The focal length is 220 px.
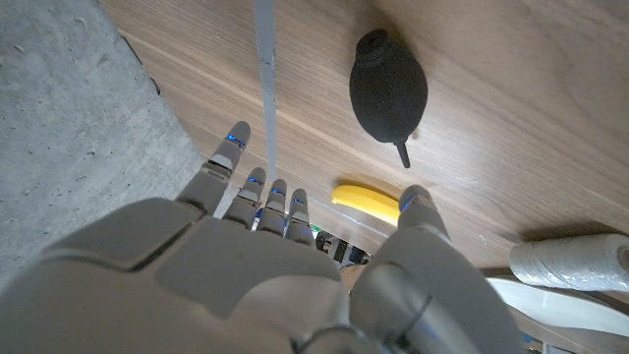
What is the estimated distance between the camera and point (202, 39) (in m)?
0.24

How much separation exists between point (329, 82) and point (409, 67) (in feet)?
0.29

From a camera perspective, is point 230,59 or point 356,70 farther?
point 230,59

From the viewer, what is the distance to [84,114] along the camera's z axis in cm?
29.9

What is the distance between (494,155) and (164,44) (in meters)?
0.39

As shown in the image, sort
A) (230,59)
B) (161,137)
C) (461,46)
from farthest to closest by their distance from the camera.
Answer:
(161,137) > (230,59) > (461,46)

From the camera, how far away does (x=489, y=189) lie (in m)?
0.24

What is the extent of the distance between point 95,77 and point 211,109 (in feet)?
0.47

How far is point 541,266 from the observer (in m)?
0.25

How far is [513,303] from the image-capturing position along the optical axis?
476mm

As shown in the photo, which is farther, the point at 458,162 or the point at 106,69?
the point at 106,69

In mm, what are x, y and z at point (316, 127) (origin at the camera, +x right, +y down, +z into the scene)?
(9, -66, 283)

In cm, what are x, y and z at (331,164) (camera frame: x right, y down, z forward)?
(3.4, -2.6, 34.8)

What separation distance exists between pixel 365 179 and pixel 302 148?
0.11 meters

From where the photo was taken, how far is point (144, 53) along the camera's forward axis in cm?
31.0

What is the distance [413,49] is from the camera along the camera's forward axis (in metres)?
0.16

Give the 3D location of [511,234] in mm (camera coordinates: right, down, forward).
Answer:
(276, 66, 298)

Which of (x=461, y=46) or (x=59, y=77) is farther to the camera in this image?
(x=59, y=77)

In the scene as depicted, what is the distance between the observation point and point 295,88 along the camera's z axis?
0.24 m

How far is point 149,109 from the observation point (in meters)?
0.40

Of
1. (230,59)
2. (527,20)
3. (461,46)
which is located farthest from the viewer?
(230,59)

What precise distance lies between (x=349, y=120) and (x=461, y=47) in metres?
0.12

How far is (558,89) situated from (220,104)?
1.196 feet
